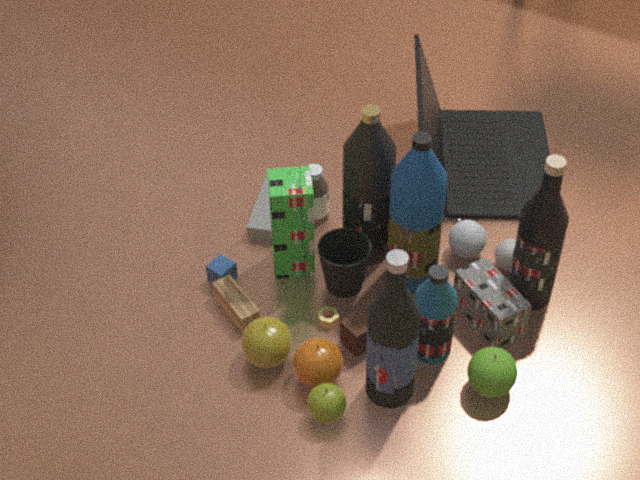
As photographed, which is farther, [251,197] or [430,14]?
[430,14]

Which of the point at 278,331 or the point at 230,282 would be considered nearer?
the point at 278,331

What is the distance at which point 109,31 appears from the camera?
225.0 cm

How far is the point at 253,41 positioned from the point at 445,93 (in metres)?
0.466

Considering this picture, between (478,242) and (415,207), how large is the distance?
21.2 centimetres

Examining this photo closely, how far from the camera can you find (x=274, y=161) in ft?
6.297

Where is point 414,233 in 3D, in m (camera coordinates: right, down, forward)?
(0.153, -0.010, 1.565)

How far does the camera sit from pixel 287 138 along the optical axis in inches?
77.50

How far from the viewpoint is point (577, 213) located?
1.804 metres

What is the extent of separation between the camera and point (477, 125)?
1.969m

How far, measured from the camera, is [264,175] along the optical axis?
189.0 cm

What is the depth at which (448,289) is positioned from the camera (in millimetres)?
1468

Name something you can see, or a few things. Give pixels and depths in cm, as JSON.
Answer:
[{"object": "laptop", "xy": [482, 152], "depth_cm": 191.1}, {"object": "cube", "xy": [221, 268], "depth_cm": 166.6}]

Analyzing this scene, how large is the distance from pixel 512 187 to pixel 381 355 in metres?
0.571

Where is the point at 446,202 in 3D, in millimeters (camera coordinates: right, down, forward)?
(234, -69, 1792)

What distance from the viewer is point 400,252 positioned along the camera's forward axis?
4.343 feet

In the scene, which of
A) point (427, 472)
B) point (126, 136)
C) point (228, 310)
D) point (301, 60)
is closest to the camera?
point (427, 472)

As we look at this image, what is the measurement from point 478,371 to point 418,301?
0.460 ft
